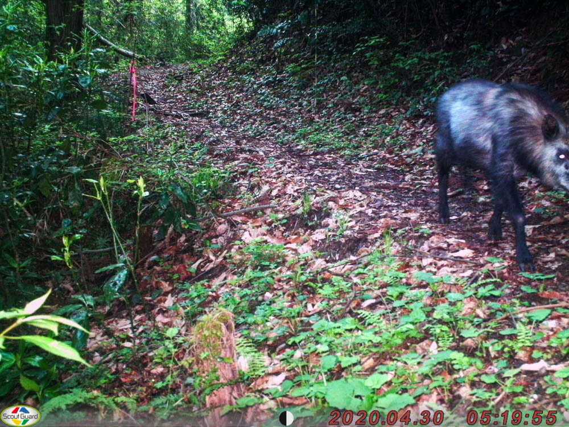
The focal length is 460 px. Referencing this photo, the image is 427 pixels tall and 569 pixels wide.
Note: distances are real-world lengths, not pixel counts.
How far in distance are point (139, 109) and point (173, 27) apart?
1287 cm

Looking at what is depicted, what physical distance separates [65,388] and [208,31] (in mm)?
21138

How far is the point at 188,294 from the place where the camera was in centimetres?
465

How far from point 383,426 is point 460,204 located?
3.96 metres

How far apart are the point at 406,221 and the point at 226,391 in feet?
9.73

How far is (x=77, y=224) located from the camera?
4980mm

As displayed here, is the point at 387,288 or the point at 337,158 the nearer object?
the point at 387,288

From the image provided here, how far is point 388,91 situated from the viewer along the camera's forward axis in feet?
33.7

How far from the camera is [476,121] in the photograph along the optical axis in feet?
16.2

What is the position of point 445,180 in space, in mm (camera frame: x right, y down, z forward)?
(1900, -385, 5434)

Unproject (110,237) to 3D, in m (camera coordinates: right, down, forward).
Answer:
(-2.15, 0.29, 5.70)

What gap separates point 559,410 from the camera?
2.40 meters

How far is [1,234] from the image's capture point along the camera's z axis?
4926mm

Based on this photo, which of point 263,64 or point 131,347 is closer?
point 131,347

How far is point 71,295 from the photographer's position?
5.46 metres

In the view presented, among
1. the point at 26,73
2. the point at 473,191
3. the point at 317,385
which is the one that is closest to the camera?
the point at 317,385

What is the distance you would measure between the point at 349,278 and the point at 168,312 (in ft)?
5.86

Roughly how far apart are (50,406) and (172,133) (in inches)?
268

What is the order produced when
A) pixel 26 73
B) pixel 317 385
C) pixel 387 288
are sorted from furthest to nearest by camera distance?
pixel 26 73 → pixel 387 288 → pixel 317 385

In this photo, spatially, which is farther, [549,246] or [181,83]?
[181,83]

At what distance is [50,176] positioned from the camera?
4.49 metres

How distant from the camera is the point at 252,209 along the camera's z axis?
5906 mm

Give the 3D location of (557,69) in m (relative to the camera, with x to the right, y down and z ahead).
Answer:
(4.33, -2.29, 7.33)
